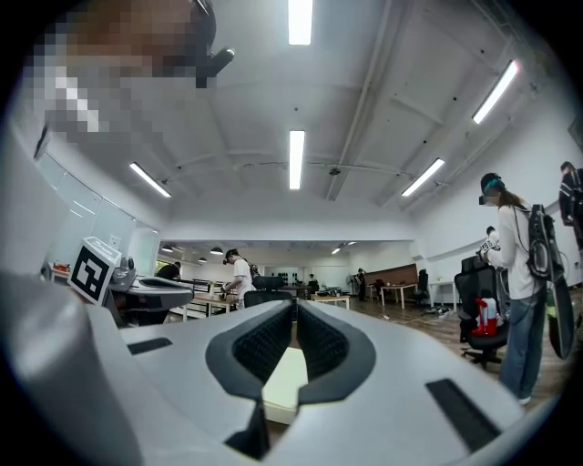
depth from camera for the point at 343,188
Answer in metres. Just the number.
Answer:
3.59
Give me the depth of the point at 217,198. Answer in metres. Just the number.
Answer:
3.83
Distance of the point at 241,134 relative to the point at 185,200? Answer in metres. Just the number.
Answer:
3.15
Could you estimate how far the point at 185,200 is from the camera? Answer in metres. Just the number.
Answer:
3.83
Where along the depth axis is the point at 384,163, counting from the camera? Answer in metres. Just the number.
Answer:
2.59
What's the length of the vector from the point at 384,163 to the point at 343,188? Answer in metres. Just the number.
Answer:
1.26
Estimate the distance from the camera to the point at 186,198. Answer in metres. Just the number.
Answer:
3.86
